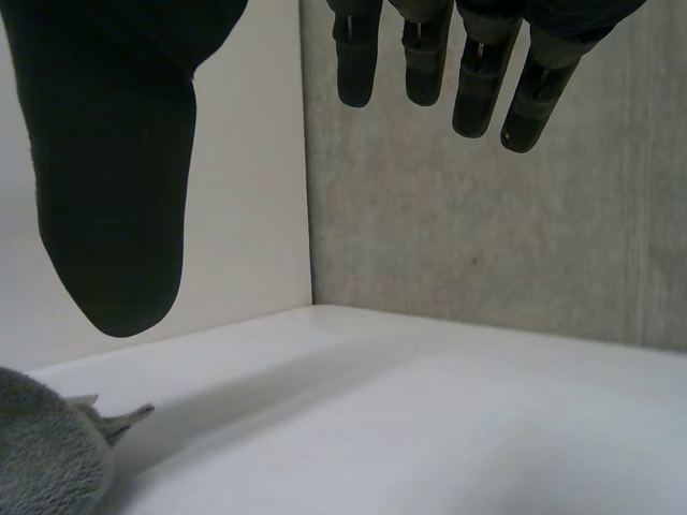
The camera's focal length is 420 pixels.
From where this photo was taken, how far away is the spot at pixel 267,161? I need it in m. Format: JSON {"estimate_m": 0.796}
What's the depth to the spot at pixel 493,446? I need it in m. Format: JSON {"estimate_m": 0.298}
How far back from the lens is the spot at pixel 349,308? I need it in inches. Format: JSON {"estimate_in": 32.3}
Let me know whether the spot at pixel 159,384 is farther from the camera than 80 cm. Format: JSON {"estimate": false}
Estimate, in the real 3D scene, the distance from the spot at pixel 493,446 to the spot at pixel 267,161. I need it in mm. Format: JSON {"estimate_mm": 635}
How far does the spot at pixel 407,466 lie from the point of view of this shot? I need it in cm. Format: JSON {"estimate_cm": 27.9}
